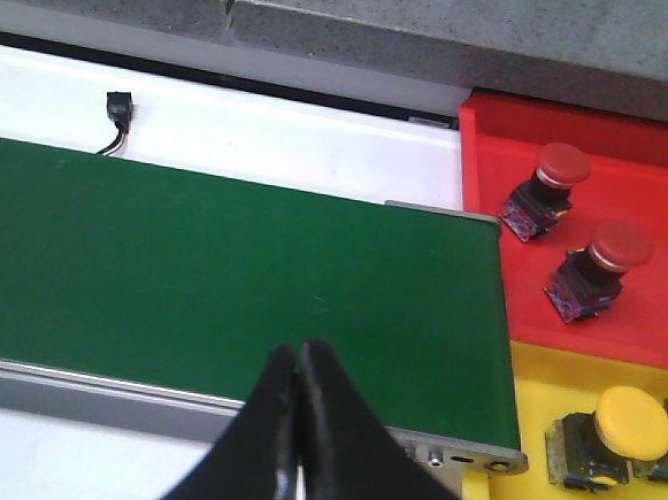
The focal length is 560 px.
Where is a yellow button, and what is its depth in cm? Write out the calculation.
Location: (630, 418)
Edges: (631, 387), (631, 458)
Span in pixels = 458 - 387 = 71 px
Physical span ≈ 3.6 cm
Depth = focal length * physical span / span in pixels = 560 * 3.6 / 71 = 28.4 cm
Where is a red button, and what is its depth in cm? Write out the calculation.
Location: (561, 162)
Edges: (541, 152), (588, 175)
Span in pixels = sqrt((588 - 541)^2 + (175 - 152)^2) = 52 px
Physical span ≈ 3.6 cm
Depth = focal length * physical span / span in pixels = 560 * 3.6 / 52 = 38.8 cm
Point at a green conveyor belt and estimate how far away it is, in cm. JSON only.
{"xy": [78, 262], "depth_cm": 32.4}
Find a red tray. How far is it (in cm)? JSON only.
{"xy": [505, 130], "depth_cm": 52.3}
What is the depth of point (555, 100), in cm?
48.8
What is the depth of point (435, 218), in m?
0.371
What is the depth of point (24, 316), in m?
0.301
